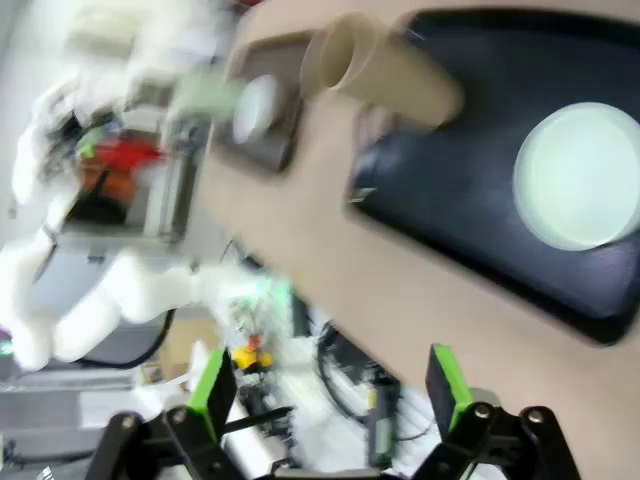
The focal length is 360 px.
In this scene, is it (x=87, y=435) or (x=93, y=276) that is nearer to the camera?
(x=87, y=435)

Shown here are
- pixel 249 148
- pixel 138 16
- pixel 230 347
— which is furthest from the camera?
pixel 138 16

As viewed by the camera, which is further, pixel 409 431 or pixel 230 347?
pixel 230 347

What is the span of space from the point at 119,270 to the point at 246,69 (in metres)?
0.60

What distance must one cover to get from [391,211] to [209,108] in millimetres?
566

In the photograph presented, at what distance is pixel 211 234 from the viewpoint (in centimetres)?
342.5

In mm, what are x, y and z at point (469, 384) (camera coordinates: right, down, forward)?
(159, 150, 360)

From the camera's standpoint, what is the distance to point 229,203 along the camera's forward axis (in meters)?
0.87

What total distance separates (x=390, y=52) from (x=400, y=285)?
10.80 inches

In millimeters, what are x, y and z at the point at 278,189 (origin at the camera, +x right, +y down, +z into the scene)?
(-89, -113, 687)

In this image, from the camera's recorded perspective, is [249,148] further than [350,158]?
Yes

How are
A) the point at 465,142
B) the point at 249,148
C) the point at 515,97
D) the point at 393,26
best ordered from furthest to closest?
the point at 249,148 → the point at 393,26 → the point at 465,142 → the point at 515,97

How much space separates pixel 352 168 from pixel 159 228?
396.2 cm

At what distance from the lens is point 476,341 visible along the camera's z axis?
35.8 cm

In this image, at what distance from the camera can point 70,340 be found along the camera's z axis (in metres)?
0.73

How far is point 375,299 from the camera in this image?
477 mm

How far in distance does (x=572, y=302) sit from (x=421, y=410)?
38.3 centimetres

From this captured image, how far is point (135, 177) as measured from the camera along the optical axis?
3.53 meters

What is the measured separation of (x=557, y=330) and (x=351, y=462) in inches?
23.12

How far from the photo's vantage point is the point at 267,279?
3.178 feet

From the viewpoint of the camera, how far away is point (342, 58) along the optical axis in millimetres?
333

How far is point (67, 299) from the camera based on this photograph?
3.35m

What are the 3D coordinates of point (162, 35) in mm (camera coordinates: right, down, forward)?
(-1603, -2103, 2909)
